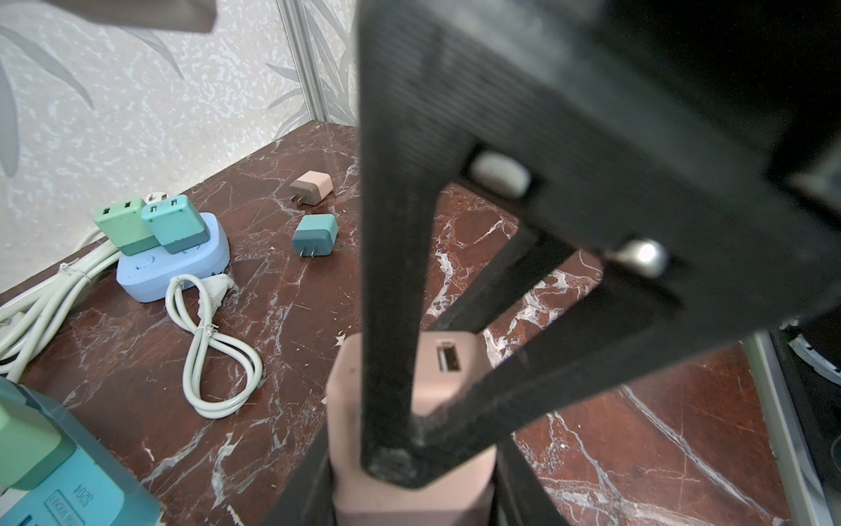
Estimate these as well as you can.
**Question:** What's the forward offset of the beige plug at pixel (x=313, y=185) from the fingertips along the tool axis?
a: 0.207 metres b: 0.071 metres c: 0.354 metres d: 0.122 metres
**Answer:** c

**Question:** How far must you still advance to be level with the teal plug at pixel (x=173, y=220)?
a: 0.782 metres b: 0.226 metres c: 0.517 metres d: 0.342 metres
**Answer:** b

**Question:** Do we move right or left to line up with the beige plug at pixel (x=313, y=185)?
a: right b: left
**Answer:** b

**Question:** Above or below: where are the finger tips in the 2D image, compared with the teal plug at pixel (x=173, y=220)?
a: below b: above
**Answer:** a

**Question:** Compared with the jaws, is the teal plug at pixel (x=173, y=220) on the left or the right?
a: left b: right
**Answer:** a

